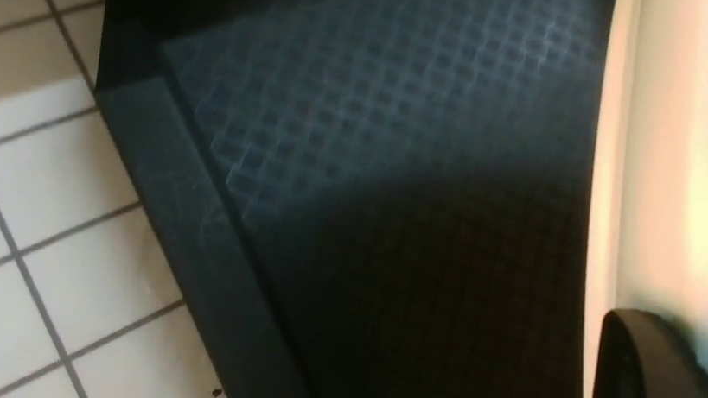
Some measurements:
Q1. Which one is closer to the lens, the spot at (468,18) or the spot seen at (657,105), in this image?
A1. The spot seen at (657,105).

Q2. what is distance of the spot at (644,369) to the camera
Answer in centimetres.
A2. 10 cm.

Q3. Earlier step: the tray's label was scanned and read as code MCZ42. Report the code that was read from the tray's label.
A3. The code read from the tray's label was MCZ42.

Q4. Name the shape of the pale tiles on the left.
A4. Square or rectangular

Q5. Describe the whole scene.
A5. A dark object with a raised border and a crisscross-textured surface fills most of the view, partly in shadow. Pale tiles with dark lines between them are on the left. A bright cream-coloured object runs down the right side, with something dark in the lower right corner.

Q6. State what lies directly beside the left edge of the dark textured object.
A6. A pale tiled surface with dark grout lines lies next to it.

